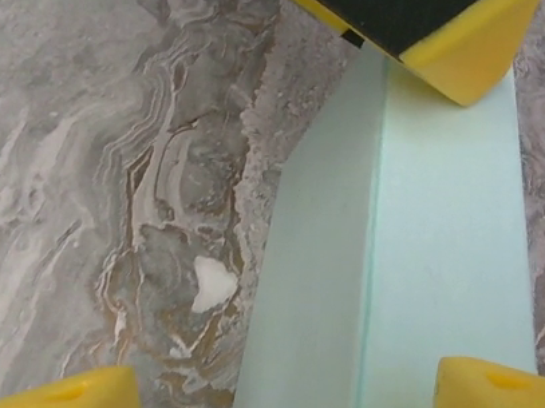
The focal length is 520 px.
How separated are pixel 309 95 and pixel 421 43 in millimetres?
153

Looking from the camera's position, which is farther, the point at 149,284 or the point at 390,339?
the point at 149,284

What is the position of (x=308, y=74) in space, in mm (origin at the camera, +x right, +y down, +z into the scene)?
(18, -66, 265)

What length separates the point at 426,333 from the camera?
0.10m

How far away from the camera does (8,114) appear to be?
0.19 m

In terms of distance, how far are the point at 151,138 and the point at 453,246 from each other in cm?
13.8

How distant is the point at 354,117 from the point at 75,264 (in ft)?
0.35

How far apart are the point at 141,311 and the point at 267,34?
15.3 cm

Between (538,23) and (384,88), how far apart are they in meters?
0.32

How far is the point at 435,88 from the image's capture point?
0.12 m

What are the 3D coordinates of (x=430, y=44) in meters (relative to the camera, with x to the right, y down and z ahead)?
(0.033, -0.034, 0.108)

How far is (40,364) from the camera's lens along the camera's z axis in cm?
16.7

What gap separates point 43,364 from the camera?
0.17 m

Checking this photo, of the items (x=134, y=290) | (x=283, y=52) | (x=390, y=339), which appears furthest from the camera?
(x=283, y=52)

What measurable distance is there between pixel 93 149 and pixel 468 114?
13.8 centimetres

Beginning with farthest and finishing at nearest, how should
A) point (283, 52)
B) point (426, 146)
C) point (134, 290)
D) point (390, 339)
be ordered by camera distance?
point (283, 52) → point (134, 290) → point (426, 146) → point (390, 339)

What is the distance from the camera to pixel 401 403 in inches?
3.85

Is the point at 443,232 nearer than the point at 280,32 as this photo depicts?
Yes

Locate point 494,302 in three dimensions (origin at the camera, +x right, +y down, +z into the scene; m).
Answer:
(0.048, 0.021, 0.112)

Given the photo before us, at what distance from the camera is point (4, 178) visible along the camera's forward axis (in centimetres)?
18.5

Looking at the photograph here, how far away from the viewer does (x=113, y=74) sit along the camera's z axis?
0.716ft

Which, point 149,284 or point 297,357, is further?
point 149,284

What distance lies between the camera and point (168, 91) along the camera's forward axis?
0.23 m
